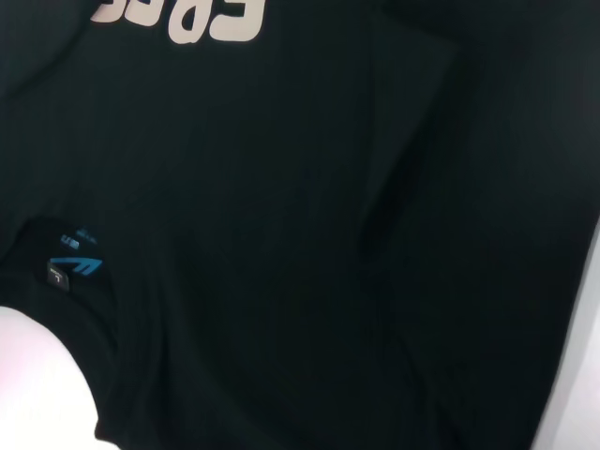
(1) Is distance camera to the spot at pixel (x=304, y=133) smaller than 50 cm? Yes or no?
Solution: Yes.
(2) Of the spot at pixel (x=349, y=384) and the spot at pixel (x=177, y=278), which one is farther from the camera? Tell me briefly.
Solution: The more distant is the spot at pixel (x=177, y=278).
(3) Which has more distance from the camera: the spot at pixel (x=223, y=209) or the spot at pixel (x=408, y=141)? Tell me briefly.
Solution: The spot at pixel (x=223, y=209) is deeper.
